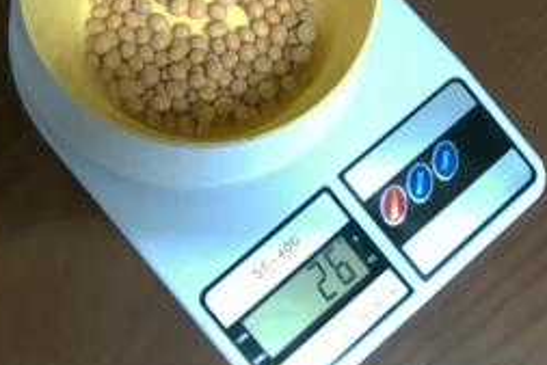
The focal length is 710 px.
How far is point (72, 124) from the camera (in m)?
0.241
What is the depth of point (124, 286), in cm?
28.9
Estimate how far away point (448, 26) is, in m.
0.321
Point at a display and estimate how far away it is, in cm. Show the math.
Position in the image: (334, 271)
Endpoints: (258, 340), (356, 252)
Size in the image = √((356 − 258)² + (340 − 252)²) = 132 px
Real size ≈ 5.2 cm
Depth = focal length × real size / size in the image = 710 × 5.2 / 132 = 28.0 cm
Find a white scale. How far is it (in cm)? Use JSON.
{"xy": [303, 230], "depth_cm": 27.7}
